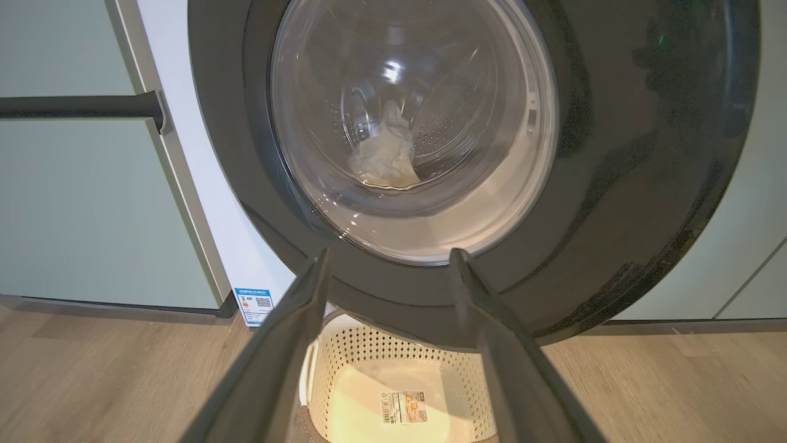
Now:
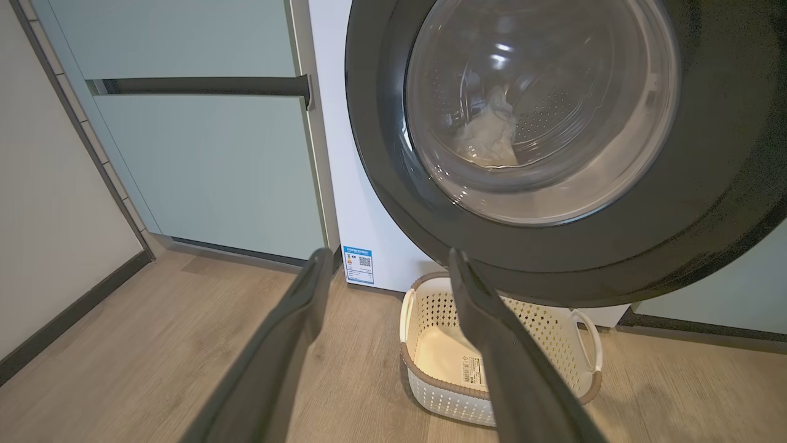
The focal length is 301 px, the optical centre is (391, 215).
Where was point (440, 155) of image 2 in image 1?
[327, 182]
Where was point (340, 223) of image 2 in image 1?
[225, 262]
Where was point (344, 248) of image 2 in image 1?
[236, 291]
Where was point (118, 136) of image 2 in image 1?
out of view
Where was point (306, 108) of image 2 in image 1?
[158, 131]
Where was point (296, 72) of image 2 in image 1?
[136, 89]
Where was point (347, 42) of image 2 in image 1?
[193, 50]
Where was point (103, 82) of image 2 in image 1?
out of view
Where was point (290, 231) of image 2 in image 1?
[164, 277]
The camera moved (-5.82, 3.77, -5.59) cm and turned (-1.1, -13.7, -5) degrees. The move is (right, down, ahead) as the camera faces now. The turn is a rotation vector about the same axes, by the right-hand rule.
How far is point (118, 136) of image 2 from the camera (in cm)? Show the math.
Same point in image 1: out of view, so can't triangulate
Depth ≈ 70.7 cm
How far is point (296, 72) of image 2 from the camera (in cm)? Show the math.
Same point in image 1: (136, 89)
Lens distortion: too large to triangulate
Depth ≈ 48.0 cm
